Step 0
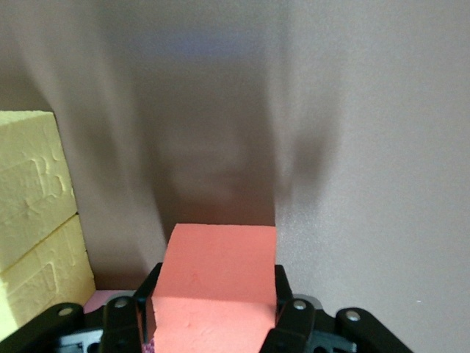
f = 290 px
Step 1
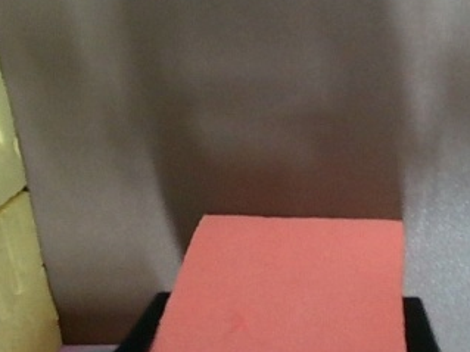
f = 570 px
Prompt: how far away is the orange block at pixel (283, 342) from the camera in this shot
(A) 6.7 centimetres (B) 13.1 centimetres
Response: B

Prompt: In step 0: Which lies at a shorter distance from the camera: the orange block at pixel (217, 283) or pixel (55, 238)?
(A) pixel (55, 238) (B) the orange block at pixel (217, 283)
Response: B

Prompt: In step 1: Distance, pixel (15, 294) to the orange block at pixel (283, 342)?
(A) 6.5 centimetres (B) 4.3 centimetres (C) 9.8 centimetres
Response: C

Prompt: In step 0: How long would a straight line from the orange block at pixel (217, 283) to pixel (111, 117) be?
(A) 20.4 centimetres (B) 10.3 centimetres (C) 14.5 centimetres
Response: B

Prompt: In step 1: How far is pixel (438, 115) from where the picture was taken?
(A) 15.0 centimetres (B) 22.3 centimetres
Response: A

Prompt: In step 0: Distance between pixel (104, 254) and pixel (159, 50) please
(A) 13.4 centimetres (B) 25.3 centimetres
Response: A

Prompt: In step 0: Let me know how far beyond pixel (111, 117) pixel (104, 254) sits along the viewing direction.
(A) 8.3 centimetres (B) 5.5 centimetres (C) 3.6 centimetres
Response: C

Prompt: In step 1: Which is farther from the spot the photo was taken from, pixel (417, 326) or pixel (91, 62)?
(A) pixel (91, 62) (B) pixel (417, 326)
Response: A

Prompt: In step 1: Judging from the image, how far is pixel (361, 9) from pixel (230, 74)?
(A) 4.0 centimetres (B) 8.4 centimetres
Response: A

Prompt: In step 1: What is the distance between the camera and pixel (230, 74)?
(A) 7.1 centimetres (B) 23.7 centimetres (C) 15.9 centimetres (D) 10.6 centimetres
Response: C

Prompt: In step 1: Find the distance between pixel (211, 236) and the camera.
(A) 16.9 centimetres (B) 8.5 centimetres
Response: A

